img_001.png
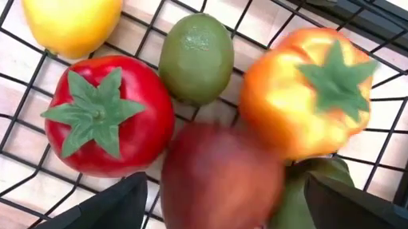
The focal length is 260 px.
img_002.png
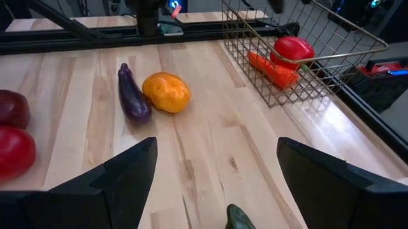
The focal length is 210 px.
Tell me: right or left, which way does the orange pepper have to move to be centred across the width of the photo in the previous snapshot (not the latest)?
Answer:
left
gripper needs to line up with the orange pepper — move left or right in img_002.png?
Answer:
right
